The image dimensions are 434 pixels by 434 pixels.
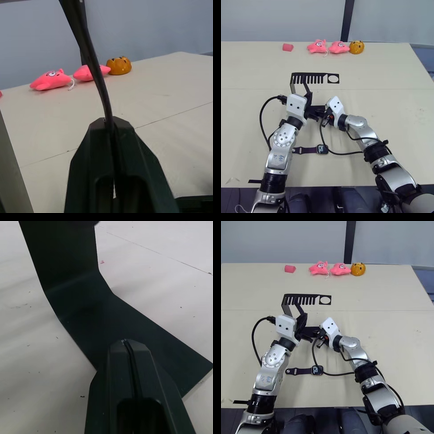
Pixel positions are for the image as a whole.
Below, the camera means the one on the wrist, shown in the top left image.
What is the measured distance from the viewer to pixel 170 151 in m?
0.227

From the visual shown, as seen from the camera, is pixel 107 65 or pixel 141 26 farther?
pixel 141 26

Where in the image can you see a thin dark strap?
[86,49]

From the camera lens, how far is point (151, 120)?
0.298 meters

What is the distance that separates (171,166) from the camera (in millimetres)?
205

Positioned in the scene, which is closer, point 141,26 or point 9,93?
point 9,93

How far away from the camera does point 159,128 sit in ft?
0.901

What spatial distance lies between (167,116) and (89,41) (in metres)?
0.267

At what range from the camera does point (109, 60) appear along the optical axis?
0.568 metres

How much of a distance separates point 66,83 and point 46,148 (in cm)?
27.0

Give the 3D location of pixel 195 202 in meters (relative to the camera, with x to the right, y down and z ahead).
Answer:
(0.069, 0.075, 0.139)

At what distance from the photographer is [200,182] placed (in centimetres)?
18.2

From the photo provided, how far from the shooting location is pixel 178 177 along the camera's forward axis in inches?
7.48

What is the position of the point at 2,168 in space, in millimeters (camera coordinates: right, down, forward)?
(-43, 26, 69)

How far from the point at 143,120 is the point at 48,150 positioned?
0.527ft

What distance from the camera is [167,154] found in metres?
0.222

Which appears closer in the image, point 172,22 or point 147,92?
point 147,92

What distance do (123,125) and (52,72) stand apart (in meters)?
0.458
